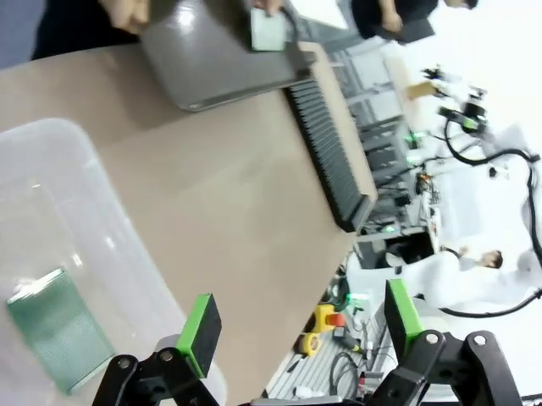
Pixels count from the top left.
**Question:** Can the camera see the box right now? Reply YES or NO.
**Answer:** YES

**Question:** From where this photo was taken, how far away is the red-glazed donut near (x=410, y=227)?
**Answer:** The camera can't see the red-glazed donut from here.

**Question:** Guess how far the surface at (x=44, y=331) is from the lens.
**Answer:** 9 in

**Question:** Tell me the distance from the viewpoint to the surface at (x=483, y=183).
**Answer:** 134 in

